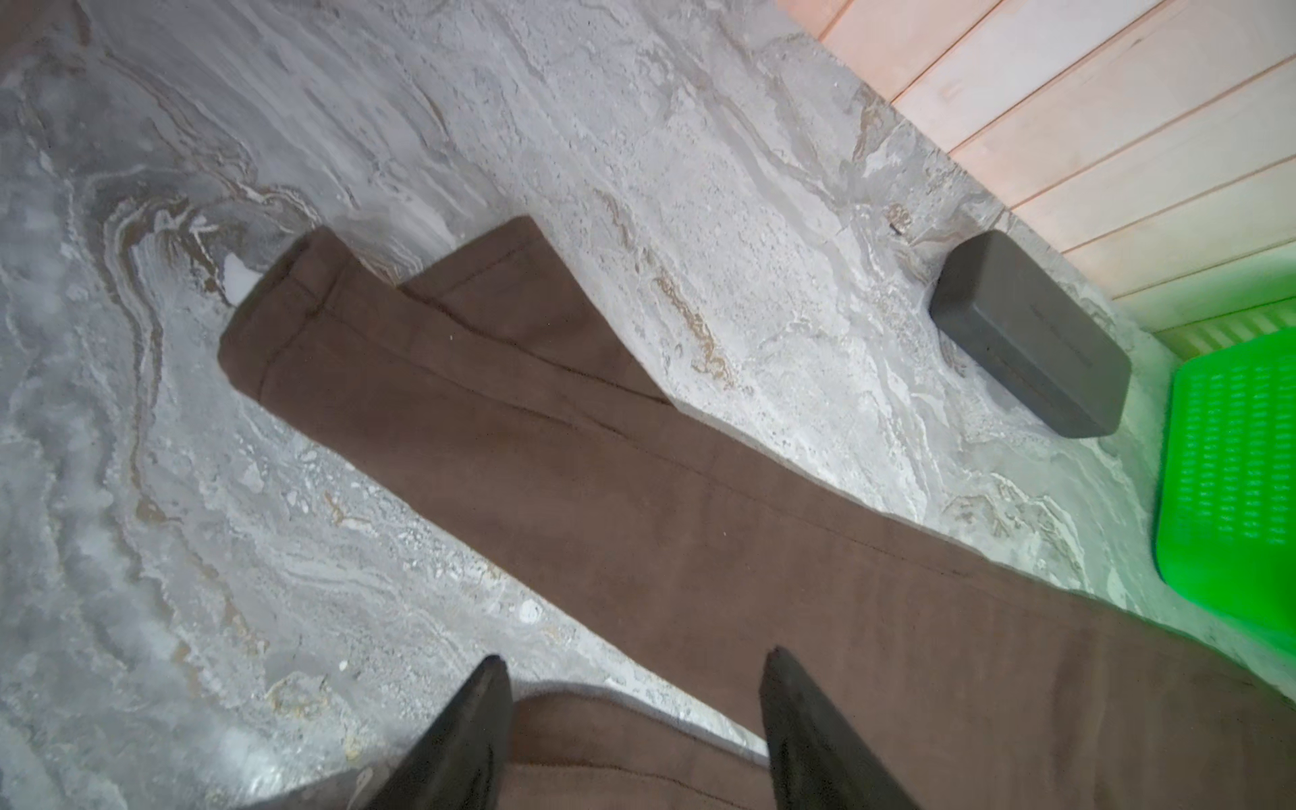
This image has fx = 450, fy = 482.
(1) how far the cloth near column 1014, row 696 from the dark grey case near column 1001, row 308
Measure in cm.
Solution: Just about 24.4 cm.
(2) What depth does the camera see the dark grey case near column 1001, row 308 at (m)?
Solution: Depth: 0.291 m.
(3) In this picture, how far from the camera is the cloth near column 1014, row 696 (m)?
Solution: Approximately 0.308 m.
